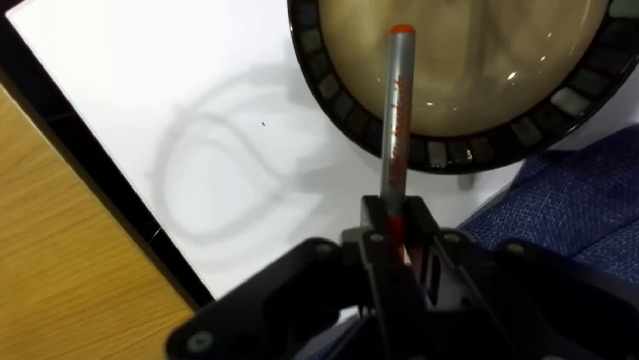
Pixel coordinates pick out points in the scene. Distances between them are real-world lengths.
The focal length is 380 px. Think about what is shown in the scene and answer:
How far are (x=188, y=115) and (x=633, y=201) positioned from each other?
0.333 meters

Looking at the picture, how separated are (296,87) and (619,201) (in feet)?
0.819

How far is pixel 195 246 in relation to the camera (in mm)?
344

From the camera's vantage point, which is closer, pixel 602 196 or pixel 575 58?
pixel 575 58

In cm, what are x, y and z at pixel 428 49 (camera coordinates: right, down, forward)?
(7.5, -9.0, 26.3)

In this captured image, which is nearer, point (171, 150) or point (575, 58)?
point (575, 58)

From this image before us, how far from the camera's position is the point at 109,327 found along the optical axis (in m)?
0.369

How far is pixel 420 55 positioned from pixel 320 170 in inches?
4.51

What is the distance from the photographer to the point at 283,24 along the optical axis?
10.38 inches

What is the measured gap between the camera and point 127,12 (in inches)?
10.31

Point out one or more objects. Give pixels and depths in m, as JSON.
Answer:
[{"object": "pen", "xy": [399, 116], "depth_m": 0.162}, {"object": "bowl", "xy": [344, 107], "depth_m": 0.241}]

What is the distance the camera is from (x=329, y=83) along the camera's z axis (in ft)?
0.767

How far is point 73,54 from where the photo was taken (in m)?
0.275

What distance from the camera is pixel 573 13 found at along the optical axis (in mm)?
241

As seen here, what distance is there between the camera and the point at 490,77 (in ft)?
0.876

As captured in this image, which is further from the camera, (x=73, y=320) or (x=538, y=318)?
(x=73, y=320)

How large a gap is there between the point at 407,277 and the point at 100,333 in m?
0.383

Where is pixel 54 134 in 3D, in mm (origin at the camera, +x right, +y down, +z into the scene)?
(-208, -36, 301)
